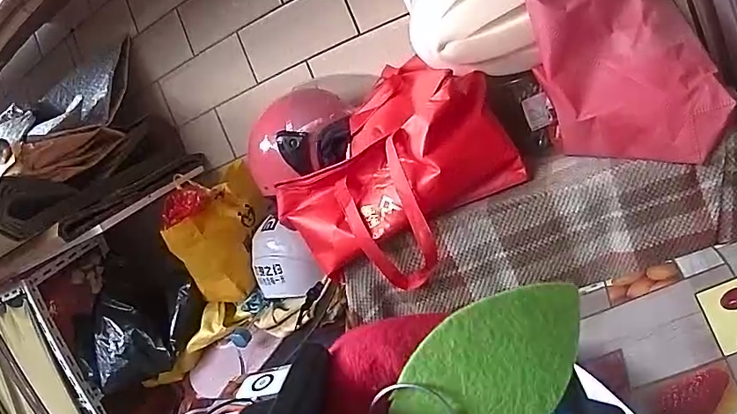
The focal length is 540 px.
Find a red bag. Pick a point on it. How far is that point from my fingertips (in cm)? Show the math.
Where the fingertips would meet: pixel (437, 365), depth ≈ 12.9 cm
Red bag: pixel (431, 150), depth ≈ 80.7 cm
Ahead = object depth − fingertip depth = 80.7 − 12.9 = 67.8 cm
Right of the fingertips ≈ -0.5 cm
Down from the fingertips ≈ -13.5 cm
Straight-line distance = √(ahead² + right² + down²) = √(67.8² + (-0.5)² + (-13.5)²) = 69.1 cm
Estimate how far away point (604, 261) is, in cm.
81.1
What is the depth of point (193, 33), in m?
1.182
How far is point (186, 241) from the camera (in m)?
1.033
